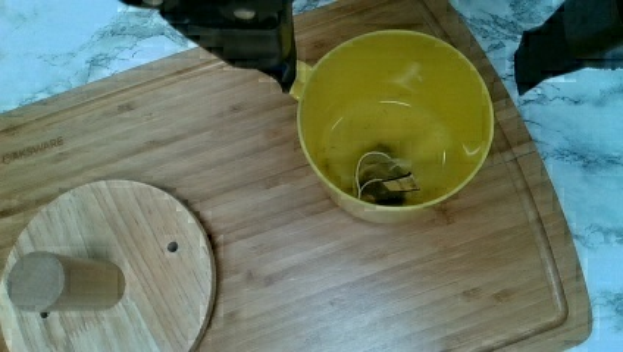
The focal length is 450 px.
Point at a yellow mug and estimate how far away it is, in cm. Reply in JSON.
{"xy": [393, 93], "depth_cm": 31.3}
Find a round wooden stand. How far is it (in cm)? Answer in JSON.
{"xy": [115, 277], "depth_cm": 28.2}
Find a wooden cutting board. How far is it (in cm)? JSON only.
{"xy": [462, 280], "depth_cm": 30.1}
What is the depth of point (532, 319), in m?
0.293
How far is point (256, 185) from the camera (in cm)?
32.8
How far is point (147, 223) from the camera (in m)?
0.302
